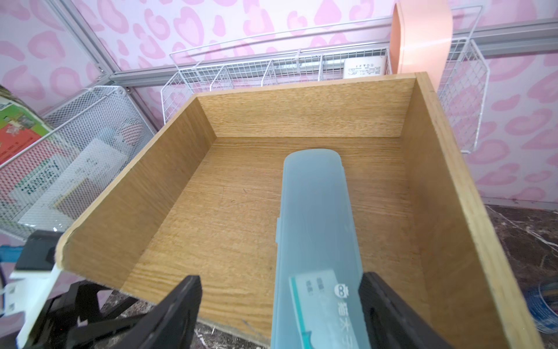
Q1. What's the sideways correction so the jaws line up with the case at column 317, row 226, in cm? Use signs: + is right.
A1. 4.0

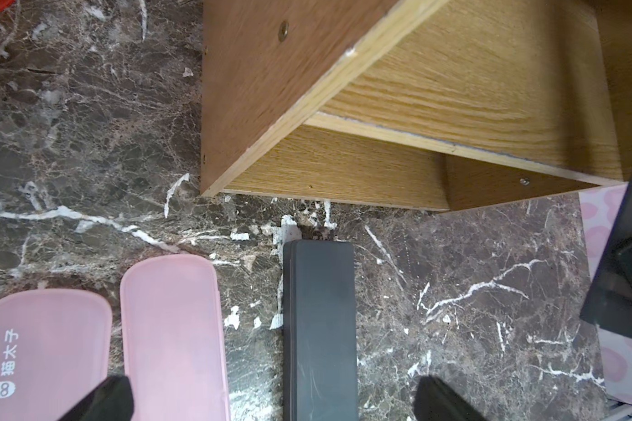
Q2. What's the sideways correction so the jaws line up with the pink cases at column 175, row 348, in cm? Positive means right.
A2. -7.4

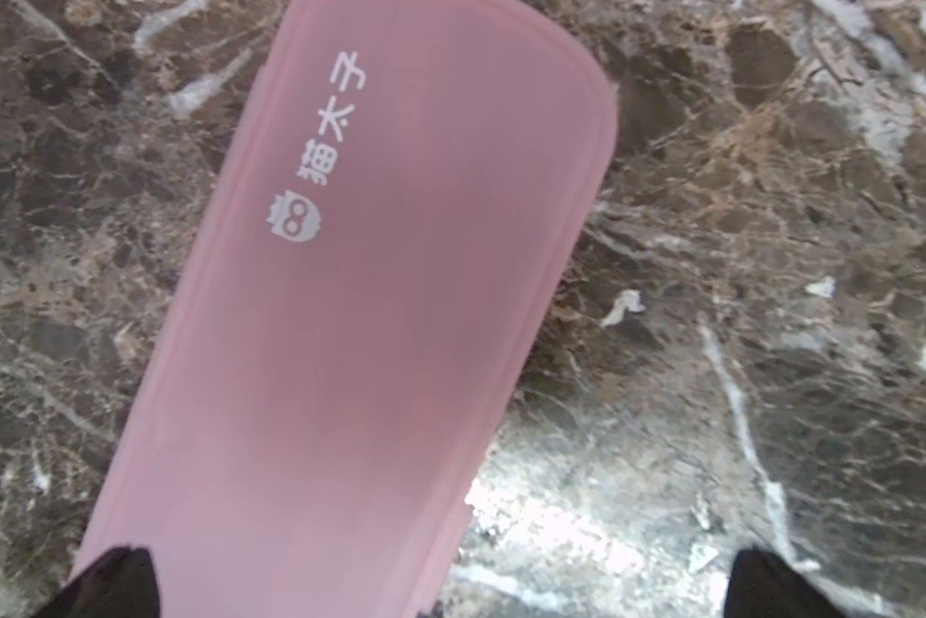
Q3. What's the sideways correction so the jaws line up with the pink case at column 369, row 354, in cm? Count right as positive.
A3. -1.5

